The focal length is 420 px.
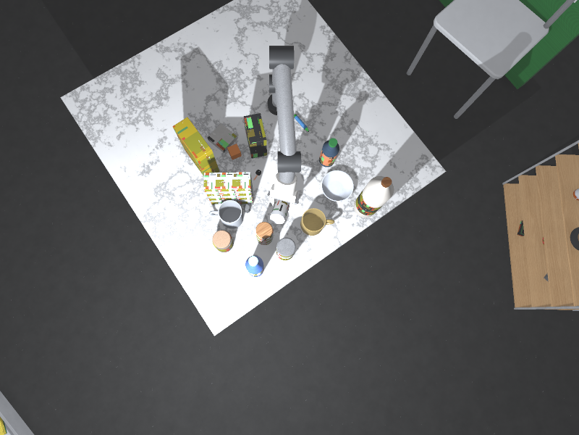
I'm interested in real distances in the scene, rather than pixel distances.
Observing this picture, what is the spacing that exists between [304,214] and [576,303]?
1.248 meters

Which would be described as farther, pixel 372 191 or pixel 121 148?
pixel 121 148

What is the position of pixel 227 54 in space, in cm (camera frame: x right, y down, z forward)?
(-25.3, -66.8, 171.7)

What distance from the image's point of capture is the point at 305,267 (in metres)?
1.536

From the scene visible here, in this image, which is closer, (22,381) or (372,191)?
(372,191)

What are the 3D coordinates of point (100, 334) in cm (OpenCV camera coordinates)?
(-94.4, 58.5, 209.9)

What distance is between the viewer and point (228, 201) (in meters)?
1.489

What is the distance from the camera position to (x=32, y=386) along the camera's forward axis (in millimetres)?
2032

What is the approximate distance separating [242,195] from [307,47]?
73.1 centimetres

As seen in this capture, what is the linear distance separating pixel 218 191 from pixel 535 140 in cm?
199.5

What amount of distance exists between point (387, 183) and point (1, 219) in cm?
203.5

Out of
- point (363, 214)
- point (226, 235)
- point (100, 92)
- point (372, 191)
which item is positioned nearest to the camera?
point (372, 191)

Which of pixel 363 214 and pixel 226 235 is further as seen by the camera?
pixel 363 214

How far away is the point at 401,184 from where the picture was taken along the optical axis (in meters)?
1.624

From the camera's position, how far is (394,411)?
81.79 inches

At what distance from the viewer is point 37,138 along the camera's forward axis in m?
2.313

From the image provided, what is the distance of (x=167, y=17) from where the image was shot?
2.515 meters

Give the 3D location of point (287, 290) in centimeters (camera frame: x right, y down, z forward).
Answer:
(-0.9, 37.9, 218.7)

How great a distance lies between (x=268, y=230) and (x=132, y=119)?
726 millimetres

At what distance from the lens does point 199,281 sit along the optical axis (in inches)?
59.40

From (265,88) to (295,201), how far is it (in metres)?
0.552

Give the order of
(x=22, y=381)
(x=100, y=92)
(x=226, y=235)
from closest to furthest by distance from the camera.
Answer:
(x=226, y=235) → (x=100, y=92) → (x=22, y=381)

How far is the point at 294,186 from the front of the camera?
135.3 cm
